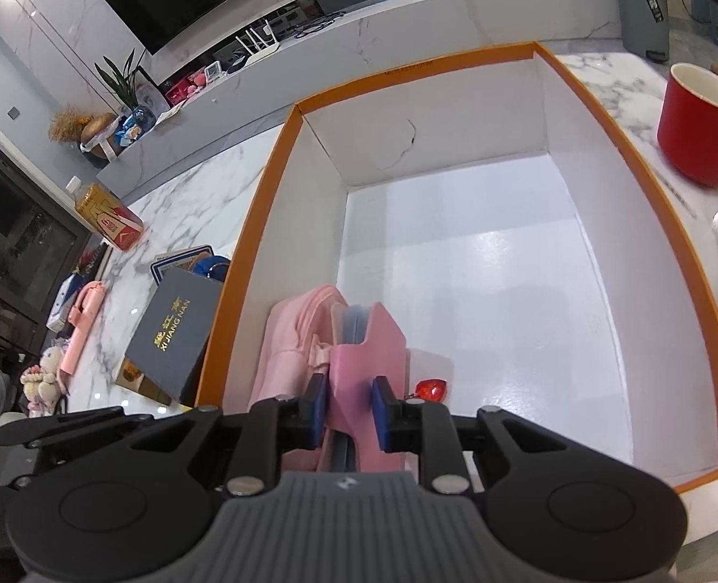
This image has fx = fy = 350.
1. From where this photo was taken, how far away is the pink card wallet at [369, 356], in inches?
6.1 in
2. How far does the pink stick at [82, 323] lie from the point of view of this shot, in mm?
460 mm
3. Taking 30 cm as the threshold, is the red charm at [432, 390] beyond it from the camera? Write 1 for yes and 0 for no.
0
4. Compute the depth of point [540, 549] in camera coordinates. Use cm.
3.6 cm
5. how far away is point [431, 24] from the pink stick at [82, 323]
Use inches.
63.3 in
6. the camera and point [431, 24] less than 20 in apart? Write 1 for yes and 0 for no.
0
